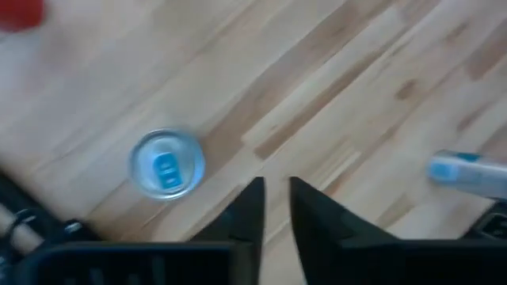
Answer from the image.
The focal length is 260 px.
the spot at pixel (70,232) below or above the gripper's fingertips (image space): below
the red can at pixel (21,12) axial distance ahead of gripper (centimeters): 18.0
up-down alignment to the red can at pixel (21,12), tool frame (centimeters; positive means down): -9.2
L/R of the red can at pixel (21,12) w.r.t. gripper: left
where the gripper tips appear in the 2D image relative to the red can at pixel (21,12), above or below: below
